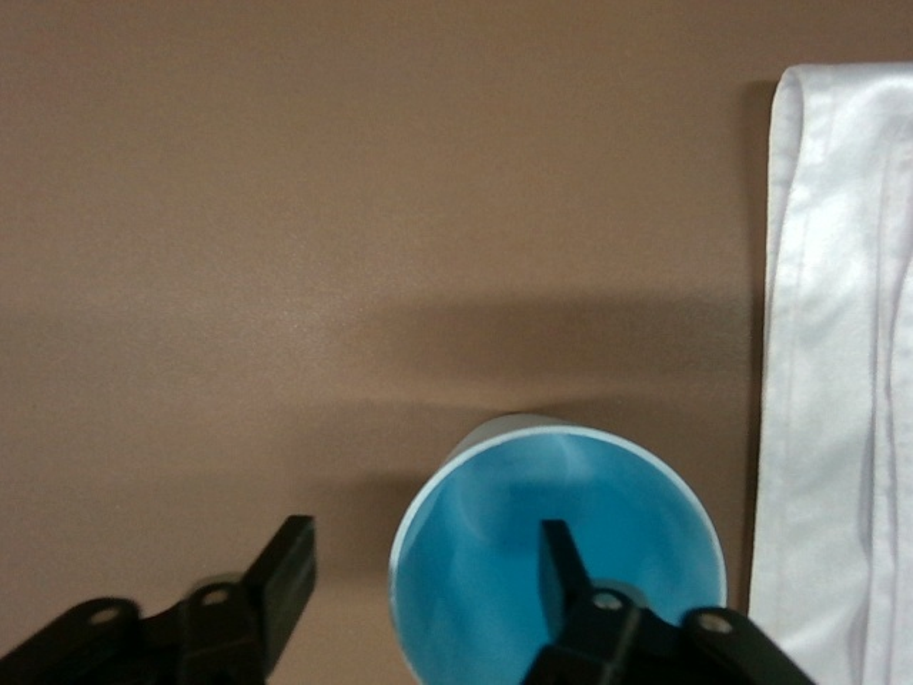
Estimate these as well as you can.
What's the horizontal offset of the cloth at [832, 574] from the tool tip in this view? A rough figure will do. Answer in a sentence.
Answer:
Taken left-right from the claw, the cloth at [832, 574] is located 149 millimetres right.
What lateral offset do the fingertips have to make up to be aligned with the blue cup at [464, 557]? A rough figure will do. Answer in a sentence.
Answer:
The side offset from the fingertips to the blue cup at [464, 557] works out to 11 millimetres right.
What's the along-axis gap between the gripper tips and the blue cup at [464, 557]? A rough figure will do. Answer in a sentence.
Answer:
The forward distance from the fingertips along the approach axis to the blue cup at [464, 557] is 28 millimetres.
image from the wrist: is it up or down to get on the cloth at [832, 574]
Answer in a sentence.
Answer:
In the wrist camera image, pointing straight at the cloth at [832, 574] requires the gripper to move down.
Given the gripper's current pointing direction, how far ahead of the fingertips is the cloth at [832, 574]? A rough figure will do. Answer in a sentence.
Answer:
The approach-axis offset between the TCP and the cloth at [832, 574] is 38 millimetres.
